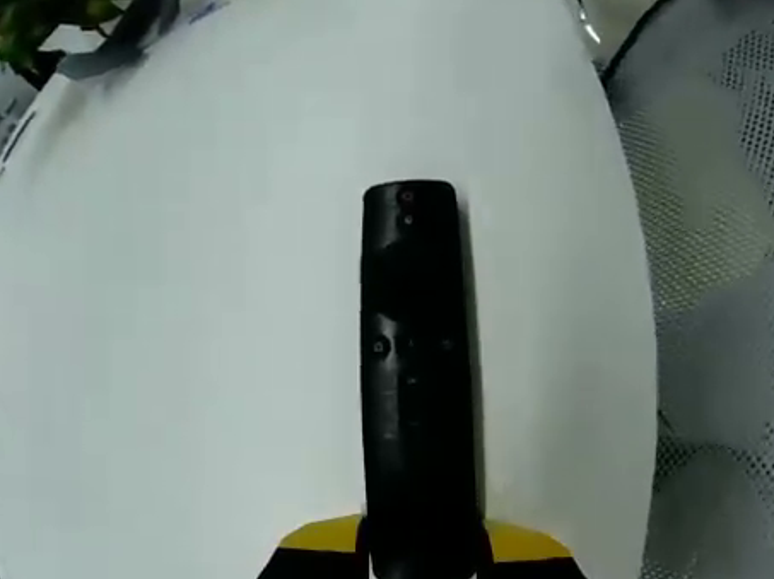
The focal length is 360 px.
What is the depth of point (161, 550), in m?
0.124
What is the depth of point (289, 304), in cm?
14.4
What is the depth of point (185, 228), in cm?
15.6
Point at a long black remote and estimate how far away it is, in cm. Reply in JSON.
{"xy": [422, 523], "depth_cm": 10.2}
